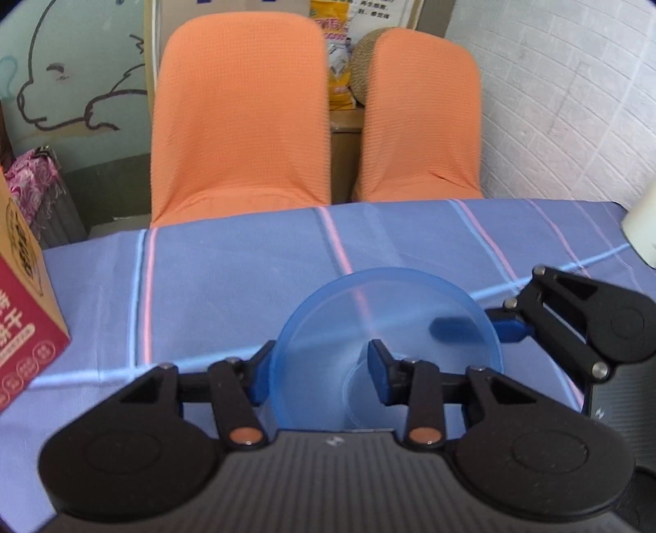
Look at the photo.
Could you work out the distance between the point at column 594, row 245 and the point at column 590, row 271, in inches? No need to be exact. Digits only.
3
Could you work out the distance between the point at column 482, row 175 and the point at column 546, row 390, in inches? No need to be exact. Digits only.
36
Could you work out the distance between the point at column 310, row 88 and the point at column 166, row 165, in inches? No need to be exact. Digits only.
13
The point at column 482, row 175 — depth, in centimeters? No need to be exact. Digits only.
92
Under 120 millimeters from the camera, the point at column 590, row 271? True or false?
False
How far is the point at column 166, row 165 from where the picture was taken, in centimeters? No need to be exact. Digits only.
51
